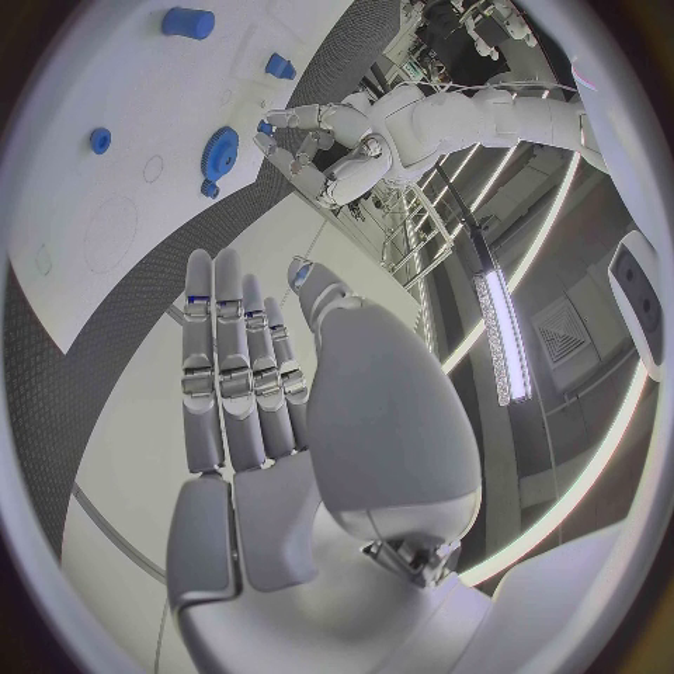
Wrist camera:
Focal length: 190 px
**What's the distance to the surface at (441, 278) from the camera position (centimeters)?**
220.0

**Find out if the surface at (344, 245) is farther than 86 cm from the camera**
Yes.

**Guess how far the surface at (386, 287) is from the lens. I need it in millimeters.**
1179

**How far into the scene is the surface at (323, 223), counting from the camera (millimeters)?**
1053

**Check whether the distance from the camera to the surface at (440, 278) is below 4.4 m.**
Yes.

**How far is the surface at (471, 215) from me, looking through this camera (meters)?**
0.512

